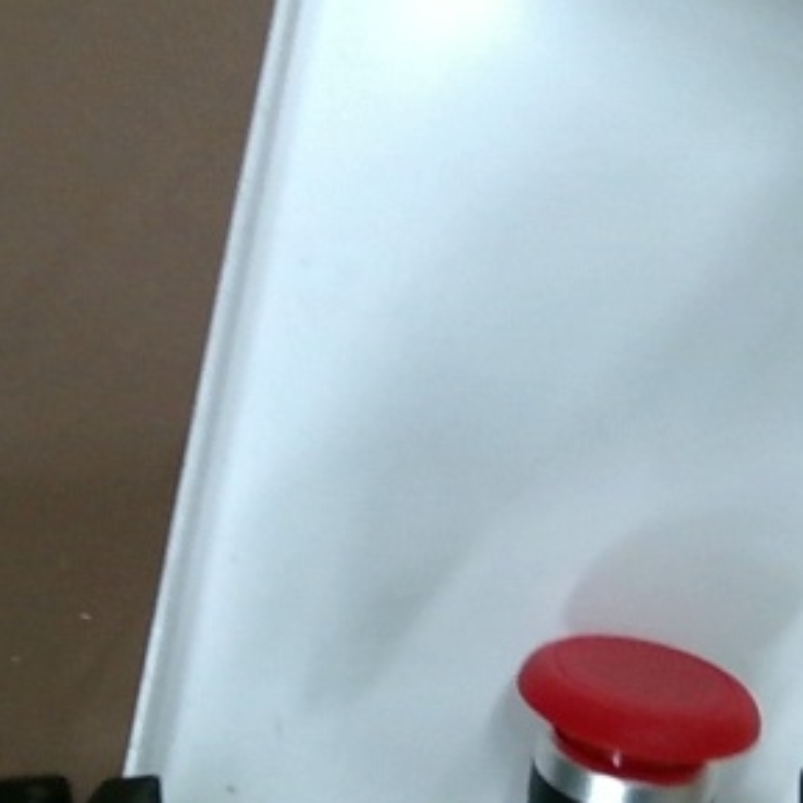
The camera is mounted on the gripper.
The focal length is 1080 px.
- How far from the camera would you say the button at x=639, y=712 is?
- About 23.0 cm
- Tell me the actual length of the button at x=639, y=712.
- About 5.4 cm
